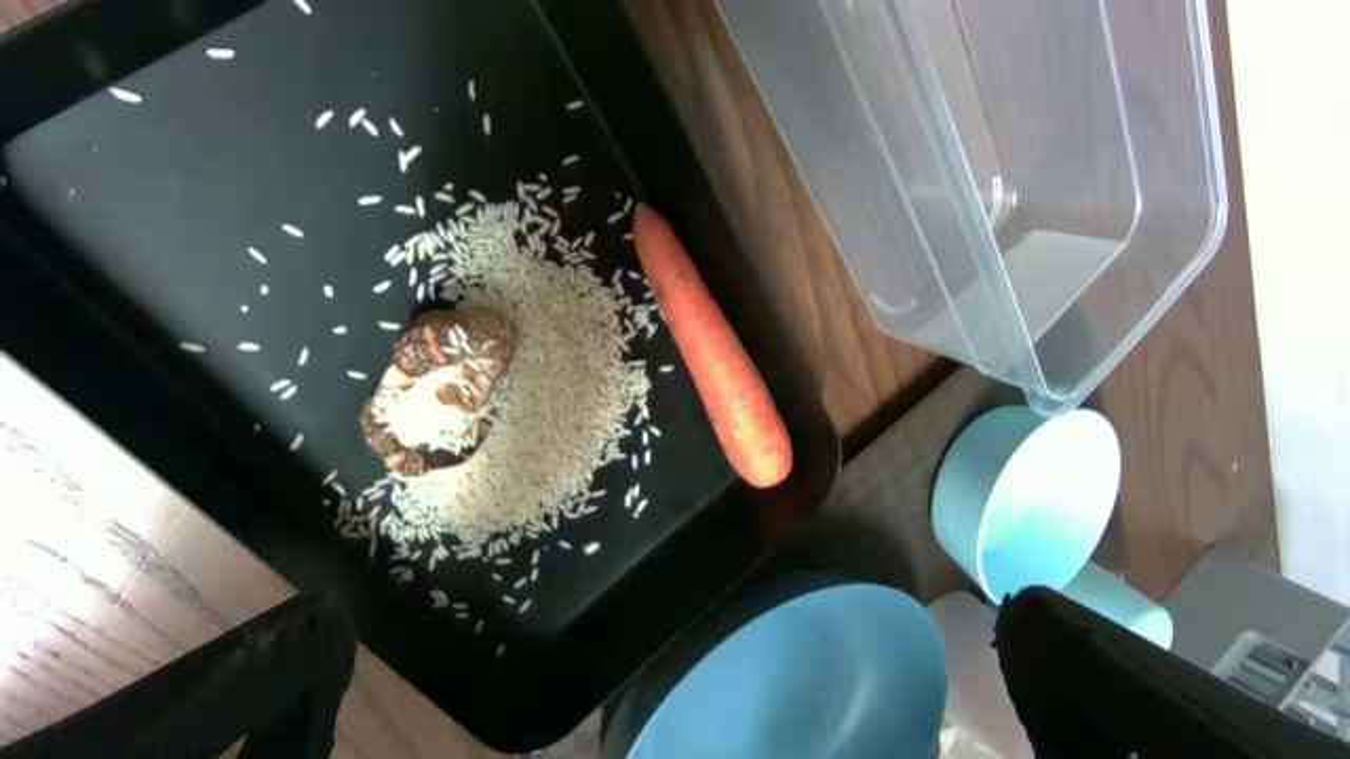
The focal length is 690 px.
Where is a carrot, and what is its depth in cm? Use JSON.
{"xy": [716, 376], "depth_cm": 28.4}
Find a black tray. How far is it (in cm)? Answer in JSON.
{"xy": [148, 211], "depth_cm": 19.9}
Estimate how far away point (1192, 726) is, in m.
0.062
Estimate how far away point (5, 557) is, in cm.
20.8
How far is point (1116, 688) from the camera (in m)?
0.072
